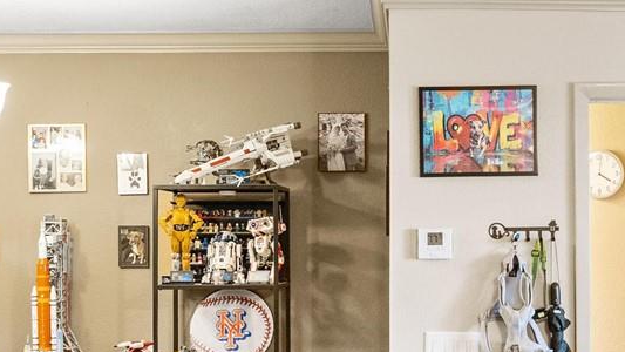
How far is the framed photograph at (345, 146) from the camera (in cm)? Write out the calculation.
Opposite edges: (342, 112), (342, 172)
True span ≈ 26.8 cm
Span in the image = 172 - 112 = 60 px
Focal length ≈ 1080 px
Depth = focal length * true span / span in the image = 1080 * 26.8 / 60 = 482.4 cm
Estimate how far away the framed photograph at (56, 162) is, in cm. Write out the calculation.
Opposite edges: (56, 123), (56, 193)
True span ≈ 30.8 cm
Span in the image = 193 - 123 = 70 px
Depth = focal length * true span / span in the image = 1080 * 30.8 / 70 = 475.2 cm
